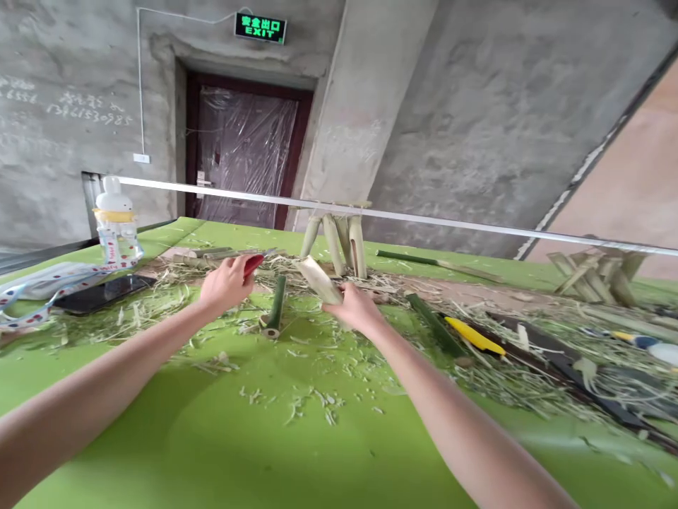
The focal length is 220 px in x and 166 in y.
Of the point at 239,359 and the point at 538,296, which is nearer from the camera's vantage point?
the point at 239,359

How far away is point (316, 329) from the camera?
0.405m

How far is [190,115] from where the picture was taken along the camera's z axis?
151.9cm

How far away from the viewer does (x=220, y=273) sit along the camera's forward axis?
1.048 feet

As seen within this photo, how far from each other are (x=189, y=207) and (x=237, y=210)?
1.570 ft

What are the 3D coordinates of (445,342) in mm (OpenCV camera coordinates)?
(190, 217, 474)

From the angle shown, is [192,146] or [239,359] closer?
[239,359]

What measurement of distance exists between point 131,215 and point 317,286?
1.626ft

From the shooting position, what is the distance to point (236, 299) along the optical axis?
1.027 ft

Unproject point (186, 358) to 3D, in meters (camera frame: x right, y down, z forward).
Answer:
(-0.198, 0.183, 0.260)

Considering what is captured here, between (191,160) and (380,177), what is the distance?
64.60 inches

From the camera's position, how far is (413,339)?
0.459 metres

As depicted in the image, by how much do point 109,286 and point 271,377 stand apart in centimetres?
55.4

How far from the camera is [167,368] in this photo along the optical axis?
0.775ft

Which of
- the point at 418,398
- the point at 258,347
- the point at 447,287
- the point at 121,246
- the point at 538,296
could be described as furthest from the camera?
the point at 538,296

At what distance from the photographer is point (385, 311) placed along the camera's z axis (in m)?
0.550

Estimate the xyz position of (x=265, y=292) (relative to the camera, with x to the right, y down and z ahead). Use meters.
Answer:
(-0.168, 0.118, 0.495)

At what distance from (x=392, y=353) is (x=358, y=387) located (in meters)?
0.074

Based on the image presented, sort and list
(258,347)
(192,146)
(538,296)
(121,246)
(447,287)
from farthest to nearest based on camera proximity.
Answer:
(192,146), (538,296), (447,287), (121,246), (258,347)

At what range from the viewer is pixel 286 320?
40.4 centimetres

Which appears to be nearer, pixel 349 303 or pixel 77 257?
pixel 349 303

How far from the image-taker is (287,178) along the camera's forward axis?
1905 mm

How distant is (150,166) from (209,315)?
6.712 feet
